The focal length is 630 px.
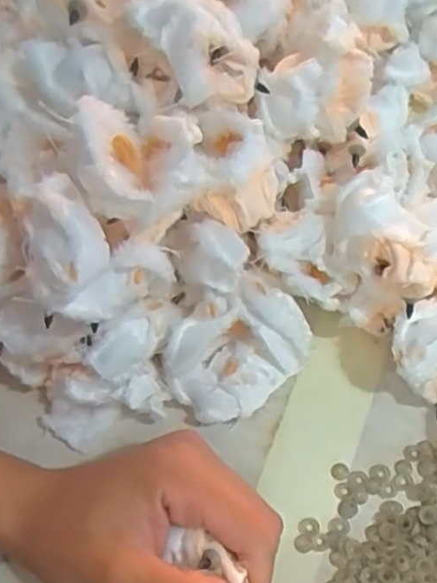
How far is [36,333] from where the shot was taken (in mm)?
305

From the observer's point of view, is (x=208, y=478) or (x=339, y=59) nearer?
(x=208, y=478)

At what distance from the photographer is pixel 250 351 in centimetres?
32.4

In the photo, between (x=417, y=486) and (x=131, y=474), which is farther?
(x=417, y=486)

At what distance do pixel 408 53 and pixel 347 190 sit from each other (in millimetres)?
95

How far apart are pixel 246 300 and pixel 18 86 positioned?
154 millimetres

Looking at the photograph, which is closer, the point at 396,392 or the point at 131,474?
the point at 131,474

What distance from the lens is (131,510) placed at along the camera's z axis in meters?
0.252

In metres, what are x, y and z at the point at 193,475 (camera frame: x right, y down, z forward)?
(-0.010, 0.075, 0.249)

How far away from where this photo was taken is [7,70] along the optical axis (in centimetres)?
32.4

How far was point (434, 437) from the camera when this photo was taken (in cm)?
32.9

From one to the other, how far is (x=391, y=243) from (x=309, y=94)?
0.279 ft

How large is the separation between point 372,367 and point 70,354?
16.5cm

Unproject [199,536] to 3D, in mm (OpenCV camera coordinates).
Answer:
(-8, 103, 253)

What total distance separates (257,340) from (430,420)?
107mm

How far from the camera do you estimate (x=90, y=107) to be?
0.852 feet

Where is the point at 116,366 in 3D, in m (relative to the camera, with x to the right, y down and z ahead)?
(-0.051, 0.039, 0.315)

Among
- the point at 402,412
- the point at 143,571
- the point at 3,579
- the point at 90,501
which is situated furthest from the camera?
the point at 402,412

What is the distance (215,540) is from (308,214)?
17.1 cm

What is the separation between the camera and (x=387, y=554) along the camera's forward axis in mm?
295

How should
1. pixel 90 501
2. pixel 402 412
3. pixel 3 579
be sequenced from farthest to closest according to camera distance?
pixel 402 412, pixel 3 579, pixel 90 501

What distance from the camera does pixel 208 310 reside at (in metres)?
0.323

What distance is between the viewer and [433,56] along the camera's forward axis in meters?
0.421
